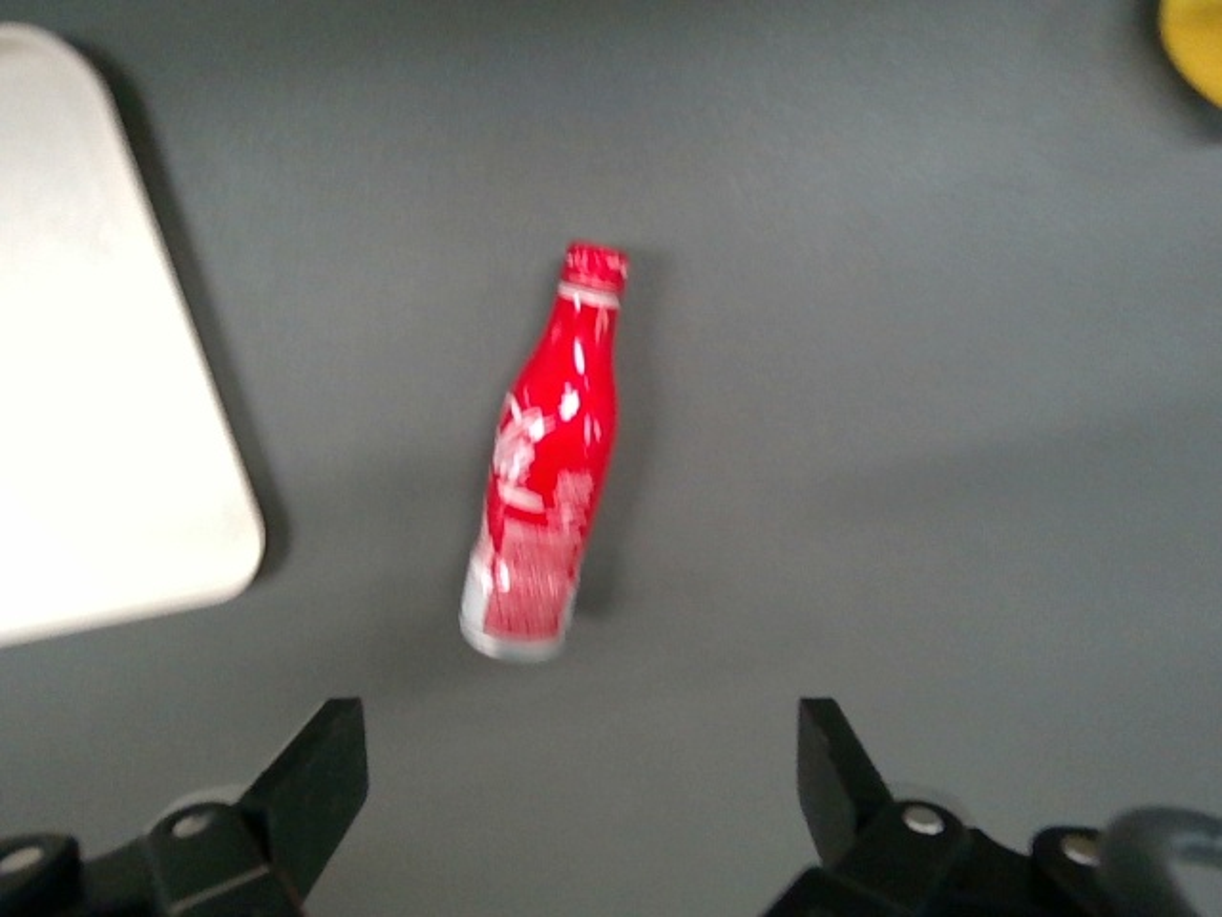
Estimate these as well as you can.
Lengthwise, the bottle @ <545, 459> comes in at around 7 inches.
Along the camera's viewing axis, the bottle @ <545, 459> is 12 inches out.
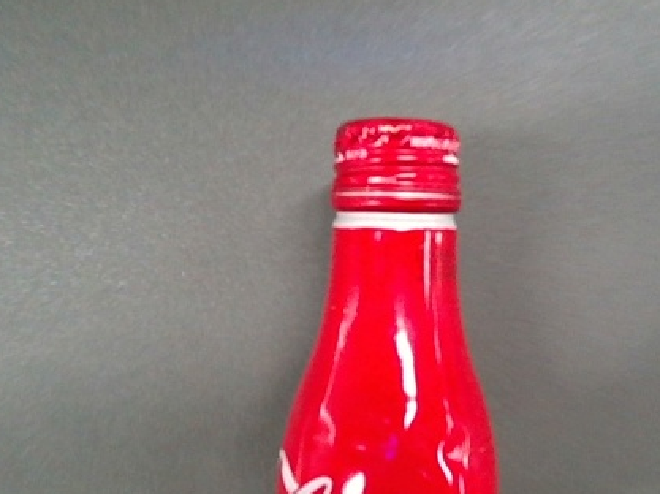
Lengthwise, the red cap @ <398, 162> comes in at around 1 inch.
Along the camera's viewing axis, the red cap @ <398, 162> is 5 inches out.
